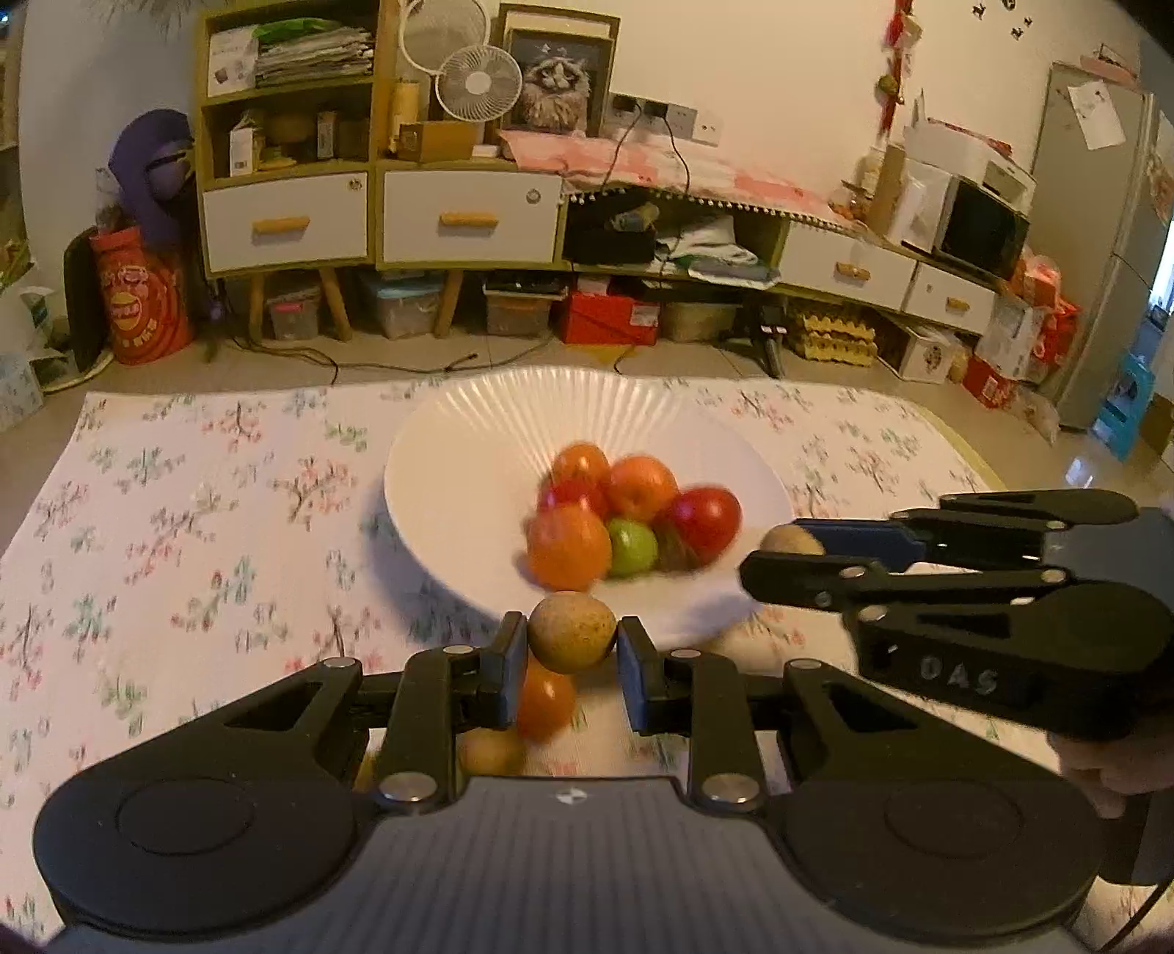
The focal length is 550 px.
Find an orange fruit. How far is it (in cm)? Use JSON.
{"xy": [569, 544], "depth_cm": 22.6}
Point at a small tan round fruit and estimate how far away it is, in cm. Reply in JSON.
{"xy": [572, 627], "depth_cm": 14.4}
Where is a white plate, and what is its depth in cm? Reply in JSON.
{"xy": [470, 459], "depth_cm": 29.5}
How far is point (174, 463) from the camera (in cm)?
29.2
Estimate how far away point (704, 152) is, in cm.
111.5
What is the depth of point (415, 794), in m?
0.059
